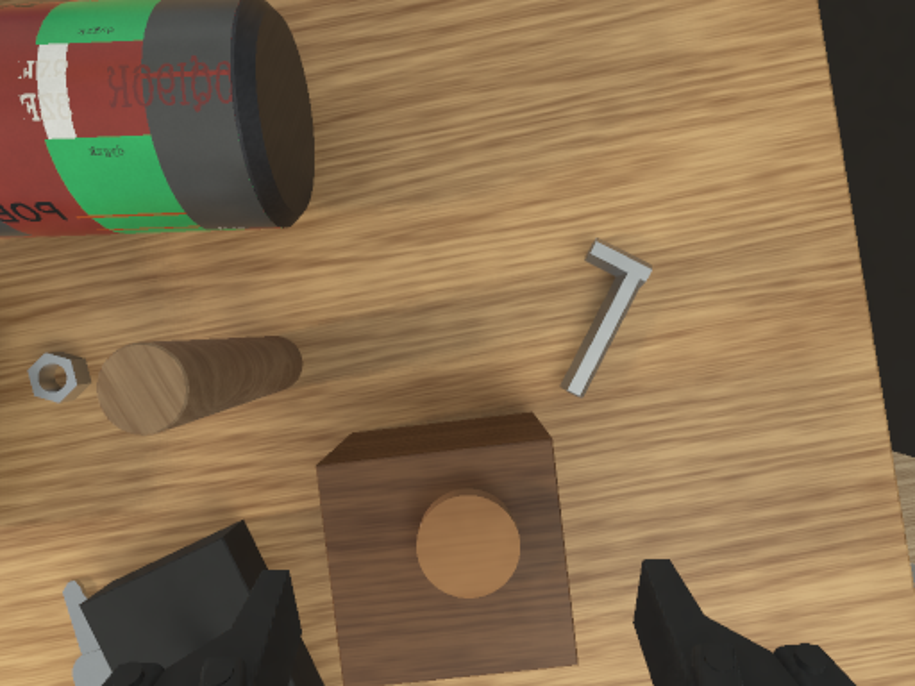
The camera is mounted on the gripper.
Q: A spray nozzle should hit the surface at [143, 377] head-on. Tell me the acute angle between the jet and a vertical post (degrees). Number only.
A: 0
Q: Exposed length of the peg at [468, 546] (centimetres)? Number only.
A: 0.7
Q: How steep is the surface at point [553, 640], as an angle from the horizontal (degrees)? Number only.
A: 0
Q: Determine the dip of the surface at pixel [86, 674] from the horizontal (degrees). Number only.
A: 0
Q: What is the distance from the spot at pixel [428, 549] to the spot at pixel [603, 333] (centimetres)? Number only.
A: 9.6
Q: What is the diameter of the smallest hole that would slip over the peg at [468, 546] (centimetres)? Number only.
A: 2.8
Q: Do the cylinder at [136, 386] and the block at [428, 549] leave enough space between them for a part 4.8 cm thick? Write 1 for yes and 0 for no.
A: 0
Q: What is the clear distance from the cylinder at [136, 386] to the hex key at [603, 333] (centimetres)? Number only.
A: 9.4
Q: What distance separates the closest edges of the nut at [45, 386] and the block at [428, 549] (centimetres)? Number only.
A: 9.8
